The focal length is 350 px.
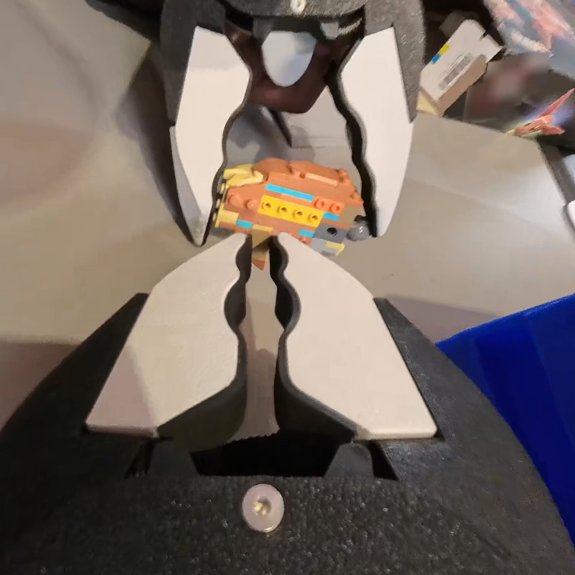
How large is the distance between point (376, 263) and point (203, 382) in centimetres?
18.3

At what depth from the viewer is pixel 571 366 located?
0.425 ft

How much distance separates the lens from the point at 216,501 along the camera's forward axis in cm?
5.2

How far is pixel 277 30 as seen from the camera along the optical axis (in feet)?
0.488

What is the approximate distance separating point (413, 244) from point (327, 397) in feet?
0.697

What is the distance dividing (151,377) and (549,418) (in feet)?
0.452

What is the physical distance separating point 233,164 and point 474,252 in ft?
0.664

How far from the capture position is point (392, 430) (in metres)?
0.068

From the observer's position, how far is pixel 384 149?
164 mm

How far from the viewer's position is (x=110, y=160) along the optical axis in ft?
0.574

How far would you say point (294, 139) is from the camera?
24.5 centimetres

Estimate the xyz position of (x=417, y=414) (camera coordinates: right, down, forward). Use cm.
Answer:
(2.4, 2.4, 7.1)

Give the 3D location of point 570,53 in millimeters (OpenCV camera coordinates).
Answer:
(306, -256, 389)

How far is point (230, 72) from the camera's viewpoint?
0.470ft

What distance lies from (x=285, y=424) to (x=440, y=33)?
565 millimetres

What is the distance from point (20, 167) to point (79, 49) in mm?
95

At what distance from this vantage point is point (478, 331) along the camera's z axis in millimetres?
165

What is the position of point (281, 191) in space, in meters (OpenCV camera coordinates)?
(-0.003, -0.045, 0.163)
